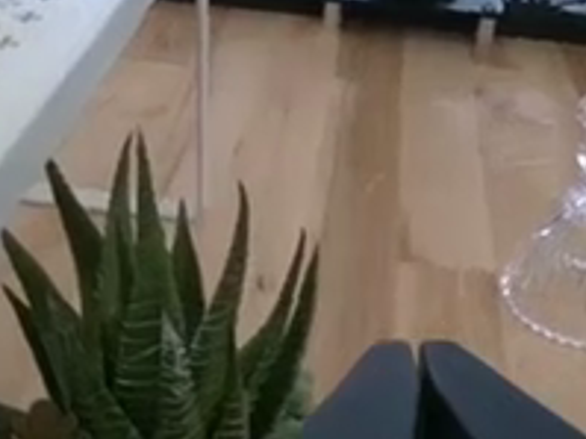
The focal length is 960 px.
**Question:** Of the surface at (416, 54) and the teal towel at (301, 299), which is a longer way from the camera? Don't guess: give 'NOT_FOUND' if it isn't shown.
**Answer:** NOT_FOUND

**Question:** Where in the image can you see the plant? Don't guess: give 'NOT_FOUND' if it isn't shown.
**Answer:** (154, 378)

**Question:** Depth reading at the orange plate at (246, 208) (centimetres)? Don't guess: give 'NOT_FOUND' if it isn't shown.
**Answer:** NOT_FOUND

